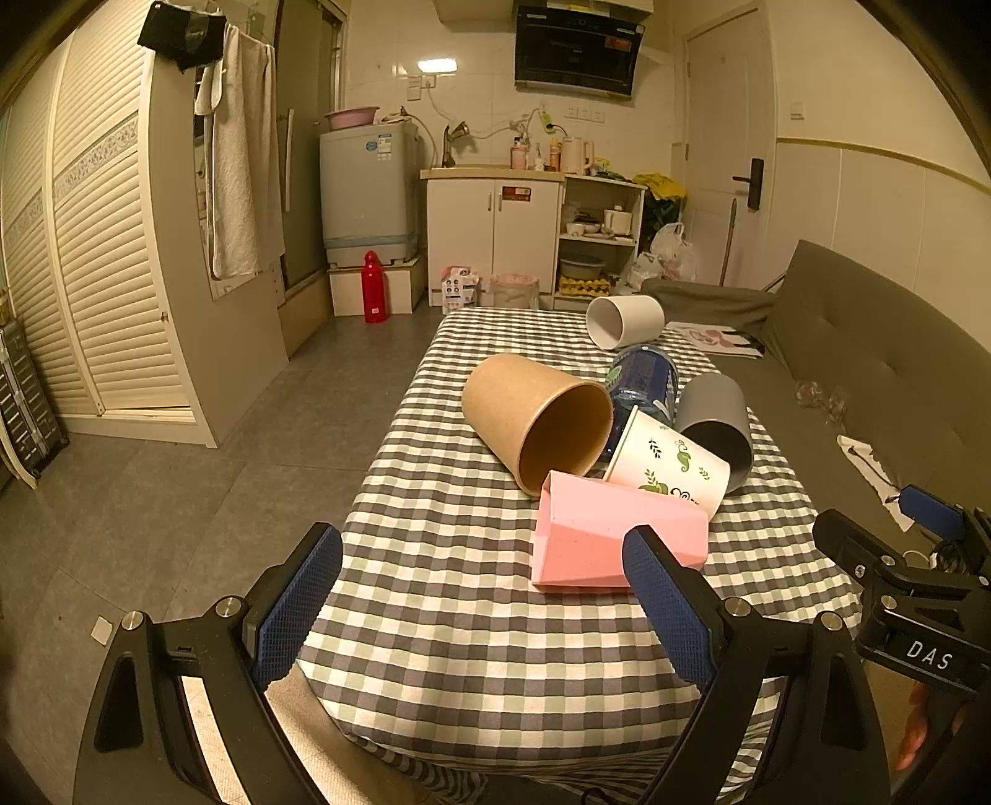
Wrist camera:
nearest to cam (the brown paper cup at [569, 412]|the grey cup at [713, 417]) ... The grey cup.
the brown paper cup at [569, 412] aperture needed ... 3.1 inches.
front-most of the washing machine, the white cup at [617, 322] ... The white cup.
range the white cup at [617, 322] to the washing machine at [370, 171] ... 68.4 inches.
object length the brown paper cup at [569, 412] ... 4.4 inches.
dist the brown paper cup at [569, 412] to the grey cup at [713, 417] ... 4.4 inches.
